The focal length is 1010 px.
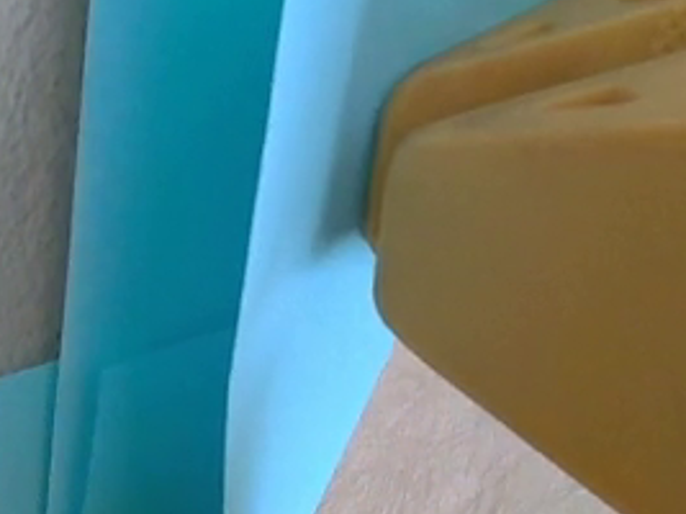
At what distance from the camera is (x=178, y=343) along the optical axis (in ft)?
0.259

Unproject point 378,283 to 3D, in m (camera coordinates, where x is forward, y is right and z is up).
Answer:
(0.076, 0.002, -0.002)

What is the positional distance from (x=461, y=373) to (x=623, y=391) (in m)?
0.012

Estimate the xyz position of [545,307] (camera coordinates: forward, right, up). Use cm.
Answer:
(6.7, 1.3, -0.3)

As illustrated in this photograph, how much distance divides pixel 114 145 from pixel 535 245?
30mm

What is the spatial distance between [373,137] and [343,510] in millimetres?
43

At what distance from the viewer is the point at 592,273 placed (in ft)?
0.211

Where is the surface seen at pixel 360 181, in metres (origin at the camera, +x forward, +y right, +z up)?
(0.083, 0.001, 0.006)

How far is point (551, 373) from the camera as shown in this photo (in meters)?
0.067

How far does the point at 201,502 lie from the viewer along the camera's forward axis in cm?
8.4

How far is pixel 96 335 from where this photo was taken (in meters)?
0.073

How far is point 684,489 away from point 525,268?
16 millimetres

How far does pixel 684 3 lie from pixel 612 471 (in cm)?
3.7

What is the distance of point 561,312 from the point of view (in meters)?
0.066

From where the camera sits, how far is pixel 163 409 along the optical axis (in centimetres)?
7.9

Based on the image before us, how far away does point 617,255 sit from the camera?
0.206 feet

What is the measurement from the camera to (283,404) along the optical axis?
0.293 ft
